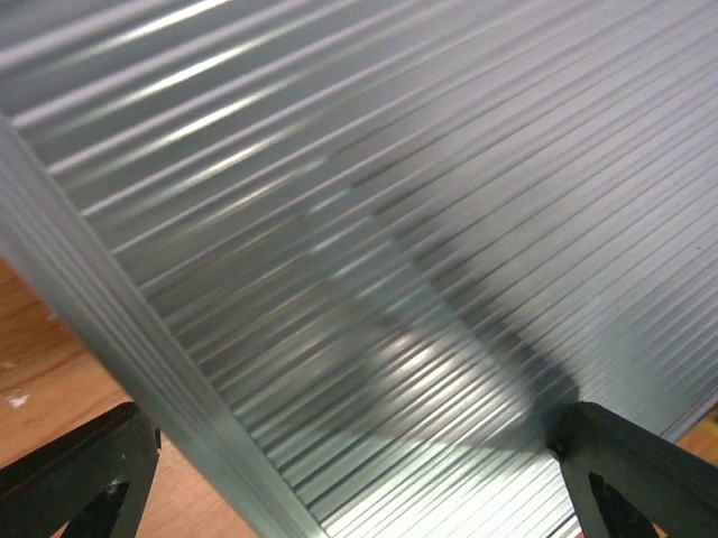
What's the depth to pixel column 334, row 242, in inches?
3 inches
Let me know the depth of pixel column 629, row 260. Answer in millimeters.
92 millimeters
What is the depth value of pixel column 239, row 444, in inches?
3 inches
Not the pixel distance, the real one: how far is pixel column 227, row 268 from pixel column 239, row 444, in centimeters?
3 centimeters
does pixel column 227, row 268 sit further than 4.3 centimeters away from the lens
yes
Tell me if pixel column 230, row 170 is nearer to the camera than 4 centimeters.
no
